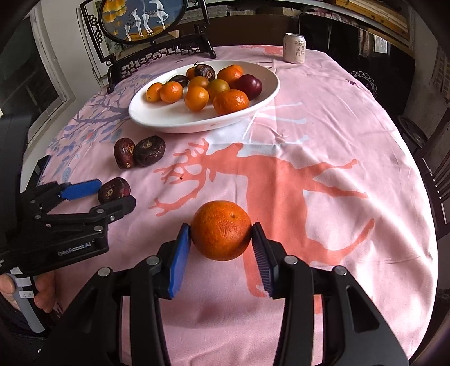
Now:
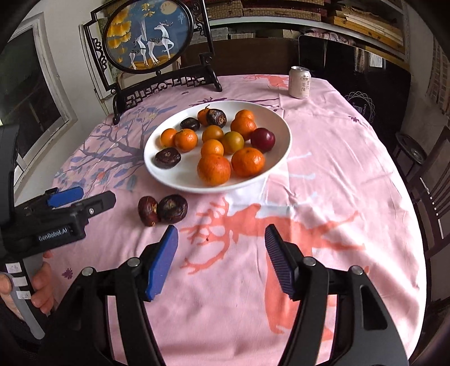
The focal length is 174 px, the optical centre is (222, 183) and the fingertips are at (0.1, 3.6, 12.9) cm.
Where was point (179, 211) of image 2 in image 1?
[155, 150]
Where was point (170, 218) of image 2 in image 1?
[144, 157]
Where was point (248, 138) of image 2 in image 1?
[234, 86]
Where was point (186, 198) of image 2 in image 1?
[165, 139]
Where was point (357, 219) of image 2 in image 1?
[356, 167]
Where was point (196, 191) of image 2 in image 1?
[172, 126]
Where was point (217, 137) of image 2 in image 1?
[202, 85]
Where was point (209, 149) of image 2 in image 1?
[193, 94]
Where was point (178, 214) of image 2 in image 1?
[153, 152]
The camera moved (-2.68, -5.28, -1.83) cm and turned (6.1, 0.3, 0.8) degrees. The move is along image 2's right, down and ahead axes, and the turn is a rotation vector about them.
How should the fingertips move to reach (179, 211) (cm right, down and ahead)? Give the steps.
Match in image 1: (155, 150)
Lens distortion: too large to triangulate
Depth by eye: about 21.2 cm
Right of the camera: about -5.4 cm
Down from the camera: about 3.5 cm
Offset = (right, down, depth) - fingertips = (-5.4, 3.5, 21.2) - (0.1, 3.6, 12.9) = (-5.5, -0.1, 8.3) cm
Between the fingers? no
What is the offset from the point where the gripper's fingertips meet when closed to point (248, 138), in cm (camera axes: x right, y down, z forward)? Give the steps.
Match in image 1: (234, 86)
Lens distortion: too large to triangulate
Depth by eye: about 28.0 cm
Right of the camera: about 4.2 cm
Down from the camera: about -7.5 cm
Offset = (right, down, depth) - fingertips = (4.2, -7.5, 28.0) - (0.1, 3.6, 12.9) = (4.1, -11.1, 15.1) cm
Between the fingers? no
